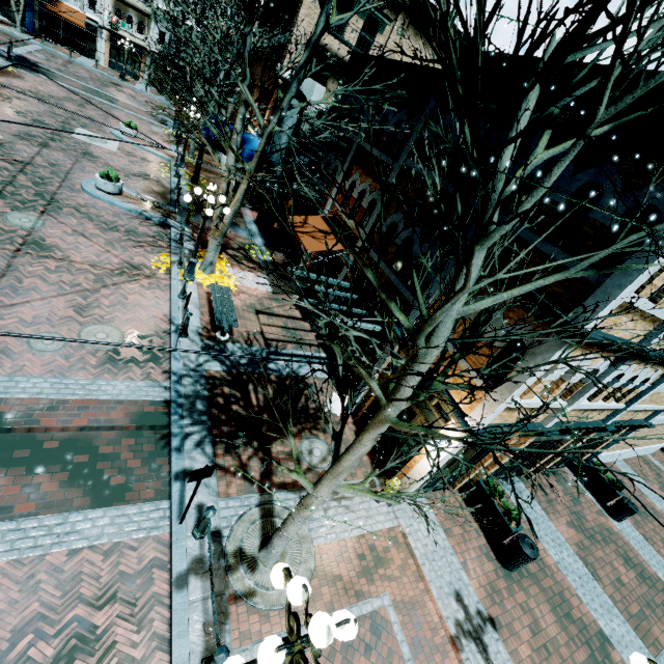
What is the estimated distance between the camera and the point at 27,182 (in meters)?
13.0

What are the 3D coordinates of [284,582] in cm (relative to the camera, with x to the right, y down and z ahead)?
(-52, 275, 365)

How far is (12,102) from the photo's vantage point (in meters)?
18.2

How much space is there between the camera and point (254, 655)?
212 inches

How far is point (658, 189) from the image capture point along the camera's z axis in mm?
5066

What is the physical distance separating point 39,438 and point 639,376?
1419 centimetres

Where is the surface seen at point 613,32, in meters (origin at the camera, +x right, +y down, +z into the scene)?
(1.66, -1.76, 1.95)

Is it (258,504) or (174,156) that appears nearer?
(258,504)

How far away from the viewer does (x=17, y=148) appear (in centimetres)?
1455

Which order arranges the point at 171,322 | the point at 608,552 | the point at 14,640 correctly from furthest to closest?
the point at 608,552, the point at 171,322, the point at 14,640

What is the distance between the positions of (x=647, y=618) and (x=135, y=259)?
20.1 meters

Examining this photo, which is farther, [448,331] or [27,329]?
[27,329]

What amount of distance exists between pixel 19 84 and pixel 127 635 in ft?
98.8

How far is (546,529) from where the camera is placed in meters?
10.7

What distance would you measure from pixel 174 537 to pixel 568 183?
9.79 meters

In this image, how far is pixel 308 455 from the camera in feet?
28.8

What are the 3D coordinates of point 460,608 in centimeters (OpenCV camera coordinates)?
(289, 623, 748)

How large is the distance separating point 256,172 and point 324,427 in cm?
815

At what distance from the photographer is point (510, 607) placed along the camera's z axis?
809 cm

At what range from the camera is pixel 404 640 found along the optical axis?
21.3 ft

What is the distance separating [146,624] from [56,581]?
1531 mm

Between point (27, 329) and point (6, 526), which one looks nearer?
point (6, 526)

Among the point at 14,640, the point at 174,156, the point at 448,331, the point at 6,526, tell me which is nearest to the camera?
the point at 448,331
